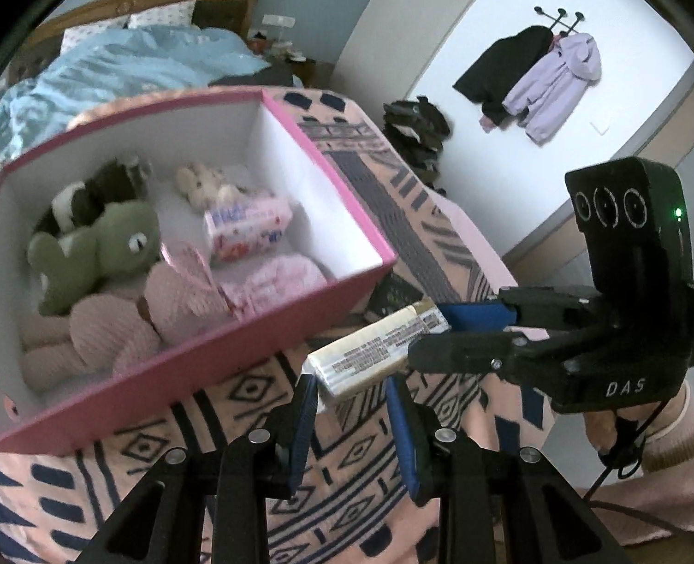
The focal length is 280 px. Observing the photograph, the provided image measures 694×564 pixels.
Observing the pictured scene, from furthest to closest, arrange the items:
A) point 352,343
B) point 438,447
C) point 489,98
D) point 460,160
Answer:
point 460,160
point 489,98
point 352,343
point 438,447

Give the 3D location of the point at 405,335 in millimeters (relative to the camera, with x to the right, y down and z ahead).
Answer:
(28, 25, 131)

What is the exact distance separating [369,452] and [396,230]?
0.887 feet

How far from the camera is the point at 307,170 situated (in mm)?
231

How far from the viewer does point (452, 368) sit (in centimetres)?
11.2

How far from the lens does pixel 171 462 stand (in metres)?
0.058

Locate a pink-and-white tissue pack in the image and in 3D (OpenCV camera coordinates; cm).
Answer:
(246,228), at (-8.1, -4.5, 21.8)

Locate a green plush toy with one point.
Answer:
(99, 253)

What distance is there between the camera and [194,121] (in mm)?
226

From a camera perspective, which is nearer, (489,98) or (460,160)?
(489,98)

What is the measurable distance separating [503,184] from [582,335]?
1.504m

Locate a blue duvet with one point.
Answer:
(122, 68)

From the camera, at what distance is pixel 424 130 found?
135.5cm

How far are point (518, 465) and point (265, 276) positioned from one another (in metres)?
0.208

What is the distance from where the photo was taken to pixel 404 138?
1425mm

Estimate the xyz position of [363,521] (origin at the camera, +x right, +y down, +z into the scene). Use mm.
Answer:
(12, 193, 170)

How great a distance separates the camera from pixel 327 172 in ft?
0.698

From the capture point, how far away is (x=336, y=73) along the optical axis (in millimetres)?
1904

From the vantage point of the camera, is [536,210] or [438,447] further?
[536,210]

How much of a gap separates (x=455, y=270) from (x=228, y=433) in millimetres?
346
